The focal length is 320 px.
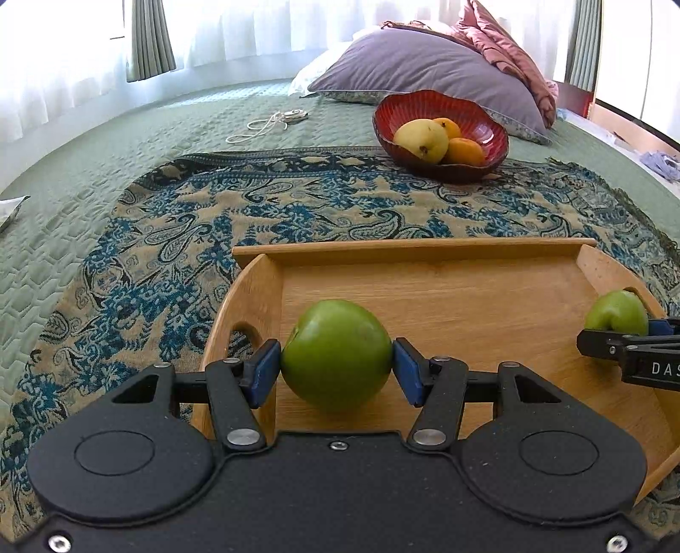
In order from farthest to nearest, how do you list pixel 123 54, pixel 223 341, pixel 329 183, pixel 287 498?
pixel 123 54 > pixel 329 183 > pixel 223 341 > pixel 287 498

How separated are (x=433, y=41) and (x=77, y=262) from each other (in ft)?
3.262

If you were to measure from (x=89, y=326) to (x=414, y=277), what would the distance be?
287 millimetres

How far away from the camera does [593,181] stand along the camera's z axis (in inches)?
18.02

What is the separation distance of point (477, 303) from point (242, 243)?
0.220 metres

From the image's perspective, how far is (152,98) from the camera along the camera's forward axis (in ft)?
4.268

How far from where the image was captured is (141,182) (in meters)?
0.392

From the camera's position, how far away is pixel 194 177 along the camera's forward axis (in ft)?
1.341

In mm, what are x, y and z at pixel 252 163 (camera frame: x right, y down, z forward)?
(-128, -156, 443)

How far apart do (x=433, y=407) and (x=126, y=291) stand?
0.915 ft

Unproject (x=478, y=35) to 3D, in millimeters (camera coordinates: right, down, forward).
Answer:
(462, -769, 759)

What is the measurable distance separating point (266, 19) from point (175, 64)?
1.605ft

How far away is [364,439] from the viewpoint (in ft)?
0.199

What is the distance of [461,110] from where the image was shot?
0.474m

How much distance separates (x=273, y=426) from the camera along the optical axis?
0.159 metres

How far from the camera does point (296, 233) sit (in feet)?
1.008

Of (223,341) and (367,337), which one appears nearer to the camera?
(367,337)

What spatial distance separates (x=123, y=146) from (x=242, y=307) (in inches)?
30.45

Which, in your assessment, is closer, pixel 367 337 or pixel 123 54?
pixel 367 337

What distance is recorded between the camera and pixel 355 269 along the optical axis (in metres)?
0.257

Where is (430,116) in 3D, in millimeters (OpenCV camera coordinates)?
(158, -259, 484)

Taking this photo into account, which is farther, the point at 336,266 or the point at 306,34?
the point at 306,34

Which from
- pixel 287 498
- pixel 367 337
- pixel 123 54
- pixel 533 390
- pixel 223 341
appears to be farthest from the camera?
pixel 123 54
